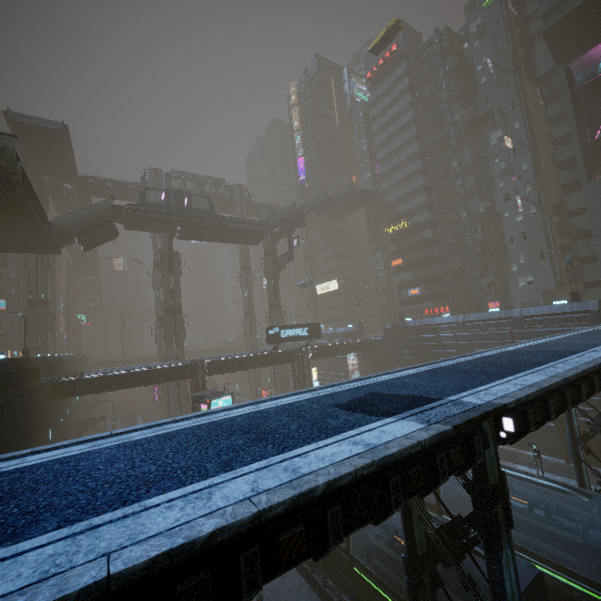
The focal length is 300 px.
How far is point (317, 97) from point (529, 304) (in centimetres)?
7061

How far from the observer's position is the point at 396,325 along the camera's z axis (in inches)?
1729

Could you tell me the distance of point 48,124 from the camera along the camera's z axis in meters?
35.9

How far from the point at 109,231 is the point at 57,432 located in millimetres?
21805

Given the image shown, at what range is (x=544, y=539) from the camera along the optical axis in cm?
1566

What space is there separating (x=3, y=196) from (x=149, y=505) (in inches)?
1182

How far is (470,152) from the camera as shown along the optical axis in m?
46.2

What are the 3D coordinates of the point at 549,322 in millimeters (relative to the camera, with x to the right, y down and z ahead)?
(23633, 2092, 28484)

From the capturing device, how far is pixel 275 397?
8.28 metres

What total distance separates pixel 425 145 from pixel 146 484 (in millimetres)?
58798

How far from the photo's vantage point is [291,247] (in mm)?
45531

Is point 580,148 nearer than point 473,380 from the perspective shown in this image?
No

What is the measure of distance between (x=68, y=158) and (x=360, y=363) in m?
52.9

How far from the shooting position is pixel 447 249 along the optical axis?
163 ft

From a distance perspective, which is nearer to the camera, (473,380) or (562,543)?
(473,380)

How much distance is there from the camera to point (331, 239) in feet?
242

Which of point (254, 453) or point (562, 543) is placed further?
point (562, 543)

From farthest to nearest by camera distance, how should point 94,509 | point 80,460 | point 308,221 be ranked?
point 308,221
point 80,460
point 94,509

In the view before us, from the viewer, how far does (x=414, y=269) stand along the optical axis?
51.9 meters

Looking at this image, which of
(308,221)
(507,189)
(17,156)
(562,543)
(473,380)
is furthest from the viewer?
(308,221)

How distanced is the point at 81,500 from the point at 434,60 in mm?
65692

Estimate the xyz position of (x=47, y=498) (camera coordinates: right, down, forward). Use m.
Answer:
(-3.11, 2.43, 3.69)

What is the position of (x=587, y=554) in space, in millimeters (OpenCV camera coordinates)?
(14231, 12600, 14906)
